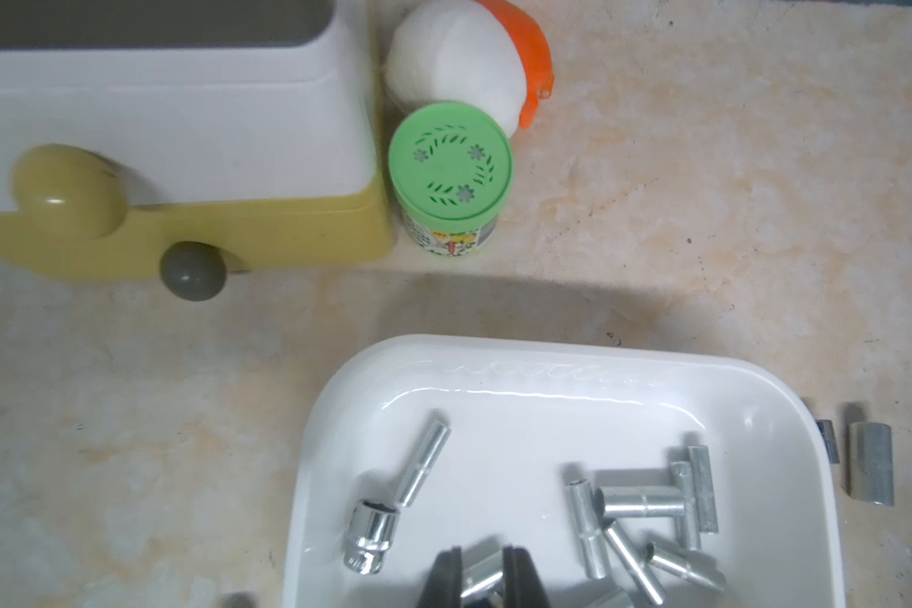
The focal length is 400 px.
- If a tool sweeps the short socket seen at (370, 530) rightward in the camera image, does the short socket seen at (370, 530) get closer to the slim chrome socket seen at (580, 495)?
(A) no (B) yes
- B
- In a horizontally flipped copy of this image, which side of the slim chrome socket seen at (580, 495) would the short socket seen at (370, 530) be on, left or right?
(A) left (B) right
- B
